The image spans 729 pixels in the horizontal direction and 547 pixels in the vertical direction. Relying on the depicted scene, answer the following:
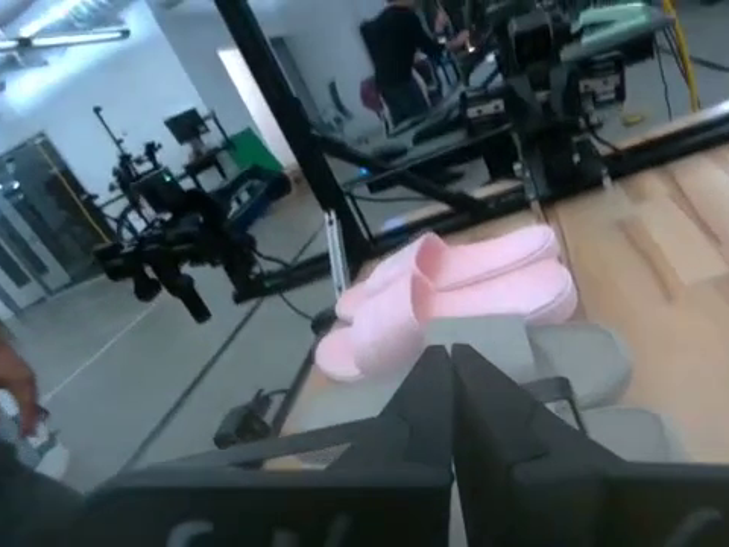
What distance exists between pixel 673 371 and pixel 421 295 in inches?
8.50

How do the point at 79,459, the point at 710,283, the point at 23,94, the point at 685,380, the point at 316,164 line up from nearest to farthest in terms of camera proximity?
1. the point at 685,380
2. the point at 710,283
3. the point at 316,164
4. the point at 79,459
5. the point at 23,94

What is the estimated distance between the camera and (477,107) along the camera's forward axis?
1.888 ft

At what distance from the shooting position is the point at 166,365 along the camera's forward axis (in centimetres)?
358.0

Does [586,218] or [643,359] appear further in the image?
[586,218]

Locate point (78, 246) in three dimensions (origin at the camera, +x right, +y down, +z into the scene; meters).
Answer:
(-3.193, -0.296, 5.762)

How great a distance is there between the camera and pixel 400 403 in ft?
0.247

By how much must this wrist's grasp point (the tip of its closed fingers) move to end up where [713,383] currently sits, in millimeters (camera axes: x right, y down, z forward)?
(237, 61, 230)

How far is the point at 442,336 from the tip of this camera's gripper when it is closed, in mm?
245

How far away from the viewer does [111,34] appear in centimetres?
538.2

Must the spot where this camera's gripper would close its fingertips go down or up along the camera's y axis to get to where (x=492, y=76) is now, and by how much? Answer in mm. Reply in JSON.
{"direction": "up", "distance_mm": 257}

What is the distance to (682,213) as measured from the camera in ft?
1.803

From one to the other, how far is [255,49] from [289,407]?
534 mm

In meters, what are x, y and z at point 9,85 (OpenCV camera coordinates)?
(-3.603, -1.916, 5.306)

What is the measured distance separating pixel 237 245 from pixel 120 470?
2210 millimetres

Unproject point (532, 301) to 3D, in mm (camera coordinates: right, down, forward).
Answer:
(139, 23, 396)

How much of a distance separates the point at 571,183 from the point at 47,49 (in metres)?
6.181

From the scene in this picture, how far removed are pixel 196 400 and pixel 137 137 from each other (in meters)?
3.861

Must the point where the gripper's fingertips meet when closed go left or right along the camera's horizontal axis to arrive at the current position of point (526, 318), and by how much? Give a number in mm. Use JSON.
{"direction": "right", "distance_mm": 113}

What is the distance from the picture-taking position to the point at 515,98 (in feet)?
1.791

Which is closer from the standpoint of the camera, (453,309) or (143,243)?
(453,309)

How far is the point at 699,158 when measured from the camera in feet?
2.122

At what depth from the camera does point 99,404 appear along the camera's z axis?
11.417 ft

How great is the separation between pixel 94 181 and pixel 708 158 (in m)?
6.167

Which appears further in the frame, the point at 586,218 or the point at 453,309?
the point at 586,218

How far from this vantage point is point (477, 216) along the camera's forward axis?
0.785 metres

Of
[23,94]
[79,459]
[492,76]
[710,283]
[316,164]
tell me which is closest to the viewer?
[710,283]
